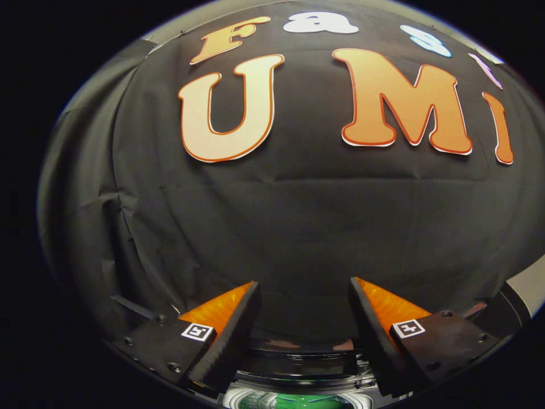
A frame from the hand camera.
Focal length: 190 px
The nearer to the camera, of the surface at (328, 267) and the surface at (348, 84), is the surface at (348, 84).
Of the surface at (238, 283) and the black cloth wall at pixel (301, 227), the one sitting further away is the surface at (238, 283).
In camera coordinates, the surface at (257, 107) has a depth of 14.7 in.
From where the picture was taken, the surface at (284, 207) is about 16.5 in away.
Seen from the camera, the surface at (439, 208) lies at a depth of 12.3 in.
The distance between the lens and the surface at (292, 211) is 16.4 in.
